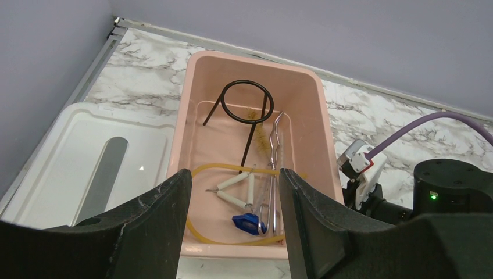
(1) In a top-to-bottom list of what's in the photo, would the small brush at <260, 136> be placed after the white pipe triangle at <238, 188>?
Solution: No.
(2) To crop the white pipe triangle at <238, 188> out of this picture while leaving the white lid at <87, 157> in, which edge, right or left, should the crop come from?
Solution: Right.
(3) If someone who confuses left with right were asked to point at the object on the right here, which would they point at, the small brush at <260, 136> or the white lid at <87, 157>?
Solution: The white lid.
(4) Pulling a blind down over this picture from the top, which disappears first: the white pipe triangle at <238, 188> or the small brush at <260, 136>?
Solution: The small brush.
